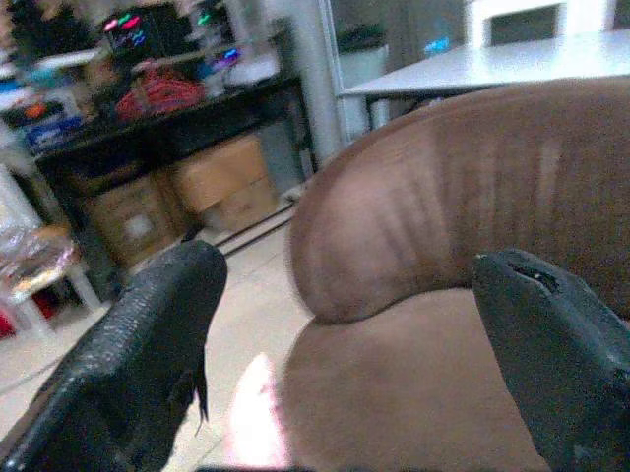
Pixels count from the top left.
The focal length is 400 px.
The 3D distance between pixel (266, 392) and pixel (385, 433) comes to 25.7 centimeters.
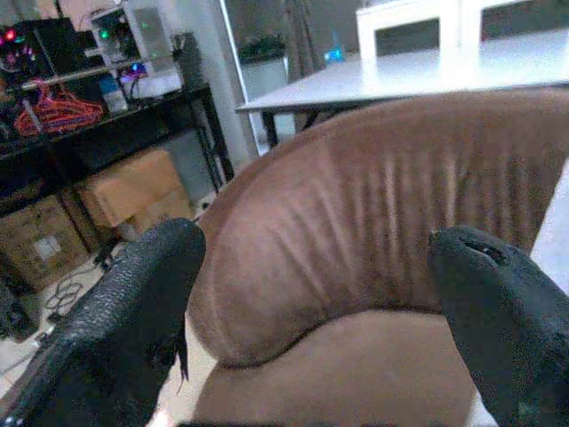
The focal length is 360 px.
The 3D distance between pixel (414, 302) and pixel (498, 248) comes to 61.5 centimeters.
